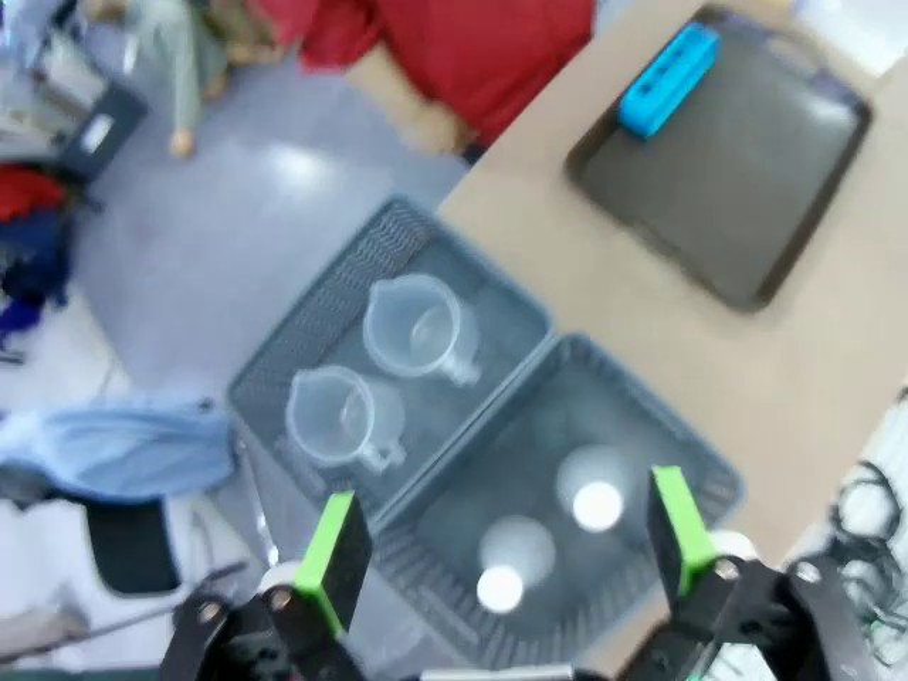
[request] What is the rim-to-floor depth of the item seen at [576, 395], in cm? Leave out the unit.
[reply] 12
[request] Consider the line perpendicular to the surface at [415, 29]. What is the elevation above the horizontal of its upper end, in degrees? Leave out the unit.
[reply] 7
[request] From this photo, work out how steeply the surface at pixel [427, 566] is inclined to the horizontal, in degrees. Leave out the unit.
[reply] 86
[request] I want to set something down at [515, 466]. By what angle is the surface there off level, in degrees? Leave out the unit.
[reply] 1
